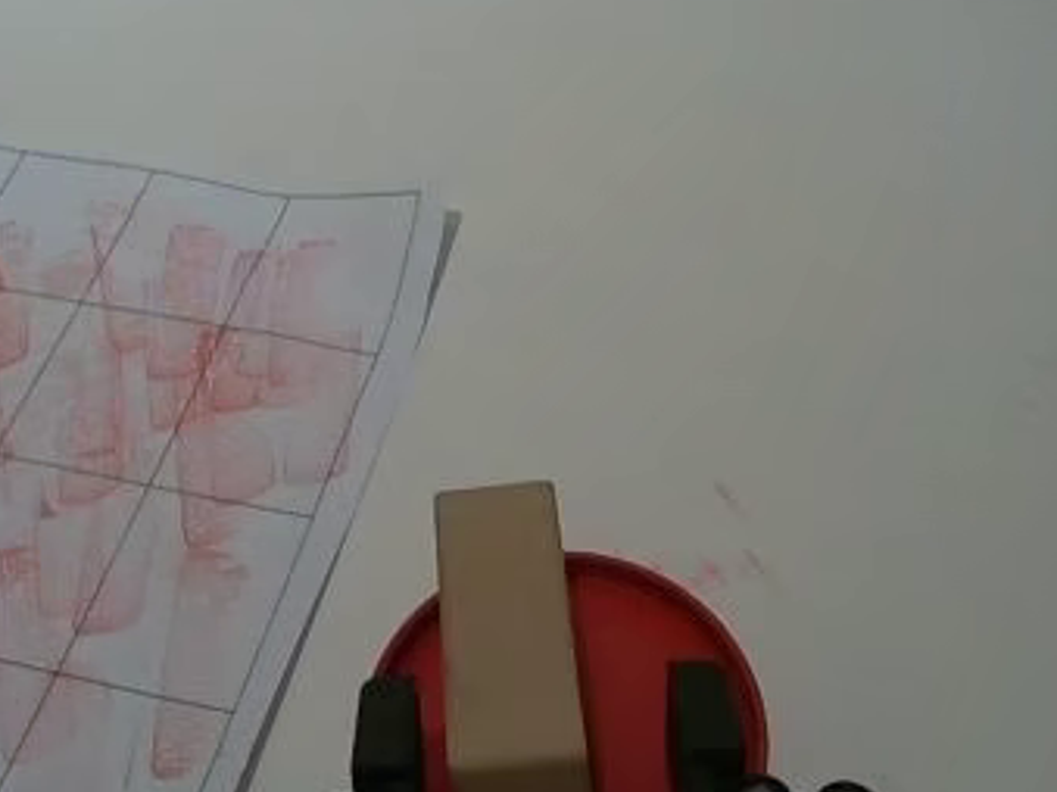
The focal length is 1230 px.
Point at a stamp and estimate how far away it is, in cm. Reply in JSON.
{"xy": [519, 668], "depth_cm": 16.7}
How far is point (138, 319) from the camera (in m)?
0.26
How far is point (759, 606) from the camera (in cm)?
22.0
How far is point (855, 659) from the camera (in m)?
0.21
